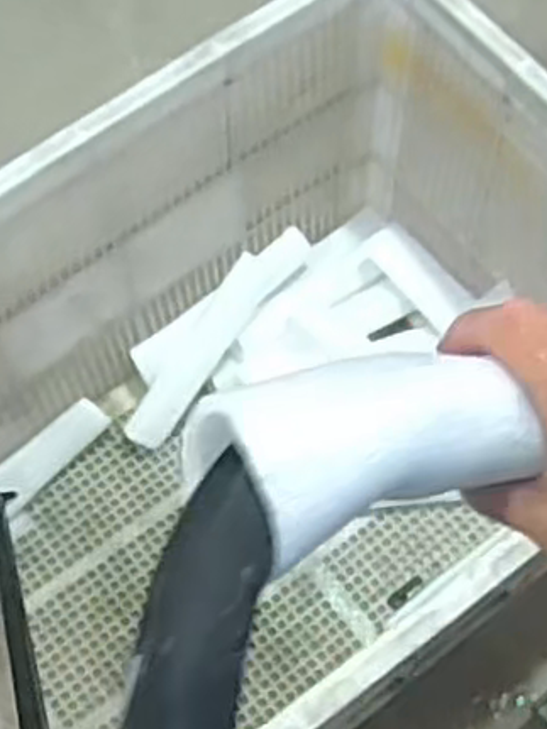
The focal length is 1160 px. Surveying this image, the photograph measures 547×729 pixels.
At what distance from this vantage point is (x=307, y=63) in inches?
50.75

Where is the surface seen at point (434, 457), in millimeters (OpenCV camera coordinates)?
(49, 28, 353)

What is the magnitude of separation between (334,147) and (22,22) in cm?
73.9

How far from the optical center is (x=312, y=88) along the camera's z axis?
1.344 metres

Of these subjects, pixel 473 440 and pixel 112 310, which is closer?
pixel 473 440

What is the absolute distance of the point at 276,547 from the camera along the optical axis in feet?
1.037

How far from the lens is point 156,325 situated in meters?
1.506

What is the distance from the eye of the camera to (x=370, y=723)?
4.493ft

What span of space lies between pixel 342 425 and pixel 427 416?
0.030 metres

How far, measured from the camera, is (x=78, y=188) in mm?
1175

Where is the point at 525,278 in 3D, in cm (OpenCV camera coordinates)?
(30.4, -10.4, 139.5)

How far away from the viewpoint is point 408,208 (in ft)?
5.075

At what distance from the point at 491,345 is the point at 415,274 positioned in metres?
1.120

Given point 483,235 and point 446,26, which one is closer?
point 446,26

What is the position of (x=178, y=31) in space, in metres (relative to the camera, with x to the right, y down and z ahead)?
(-0.154, -0.543, 1.876)

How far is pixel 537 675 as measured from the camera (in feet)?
4.480

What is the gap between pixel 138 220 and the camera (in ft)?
4.277

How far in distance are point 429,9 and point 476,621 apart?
70.8 cm

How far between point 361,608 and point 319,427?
1.131 meters

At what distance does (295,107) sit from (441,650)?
665mm

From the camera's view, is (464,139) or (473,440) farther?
(464,139)

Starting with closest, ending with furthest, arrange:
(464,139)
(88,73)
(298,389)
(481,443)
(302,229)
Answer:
(298,389), (481,443), (464,139), (302,229), (88,73)

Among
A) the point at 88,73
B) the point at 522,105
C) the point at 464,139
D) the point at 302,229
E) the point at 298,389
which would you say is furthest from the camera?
the point at 88,73
